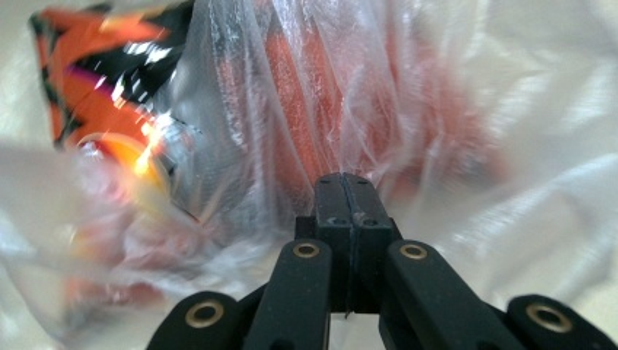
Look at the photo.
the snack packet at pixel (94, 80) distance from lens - 0.176 meters
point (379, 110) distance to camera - 0.191 meters
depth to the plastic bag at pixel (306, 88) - 0.185 meters
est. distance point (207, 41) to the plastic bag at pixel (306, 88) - 0.065 meters
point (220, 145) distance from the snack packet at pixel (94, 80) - 0.078 meters
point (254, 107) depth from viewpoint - 0.184 meters
